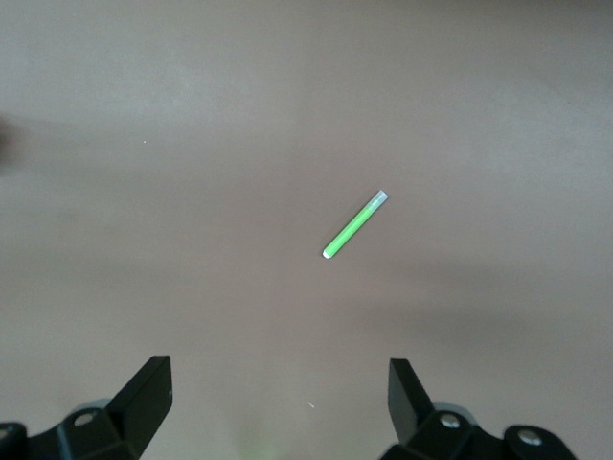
Operator: Looking at this photo, would you say the spot at column 445, row 23 is nearer to the camera than the spot at column 273, row 441? Answer yes or no.
Robot: Yes.
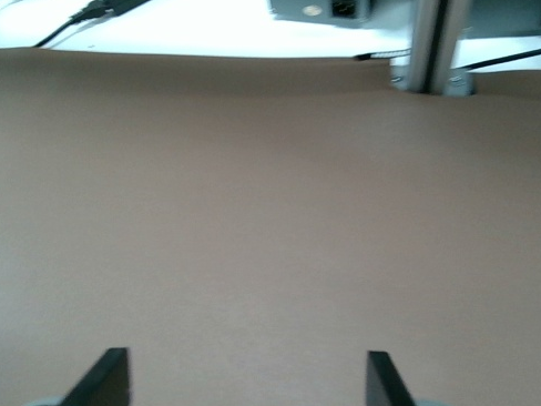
Operator: Looking at this photo, would you say the spot at column 157, row 78 is nearer to the camera than the spot at column 134, row 353? Answer yes or no.
Robot: No.
